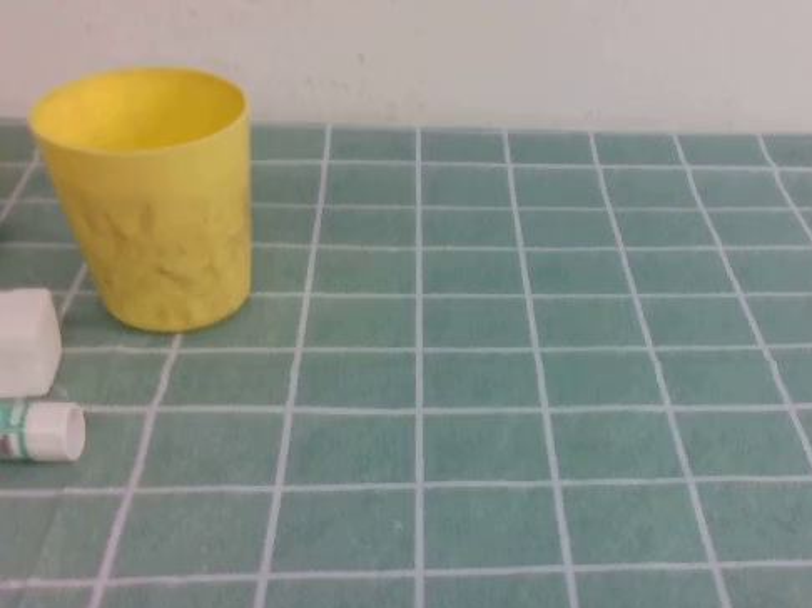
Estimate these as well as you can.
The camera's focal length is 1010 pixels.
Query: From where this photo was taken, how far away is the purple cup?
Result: I can't spot any purple cup.
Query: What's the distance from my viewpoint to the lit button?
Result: I don't see a lit button.
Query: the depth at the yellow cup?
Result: About 36.9 centimeters
